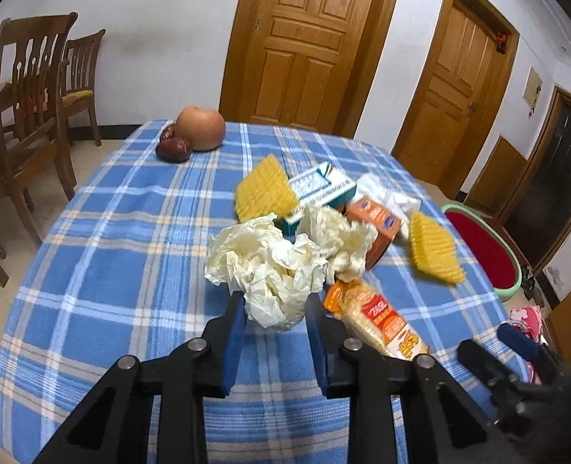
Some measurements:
Question: What's the depth of the teal box at pixel <321, 189> in this frame (cm)? Round it.
Answer: I'd estimate 24 centimetres.

Question: How much larger is the depth of pixel <260, 114> than that of pixel <142, 210> (cm)? Round it.
Answer: Around 152 centimetres deeper.

Question: The apple at pixel <201, 128> — depth (cm)? Round it.
Answer: 30 centimetres from the camera.

Question: Which one is deeper in the image, the crumpled cream paper ball at pixel <266, 268> or pixel <361, 43>?
Answer: It would be pixel <361, 43>.

Question: The crumpled cream paper ball at pixel <266, 268> from the teal box at pixel <321, 189>, distance (cm)? Round it.
Answer: Around 16 centimetres.

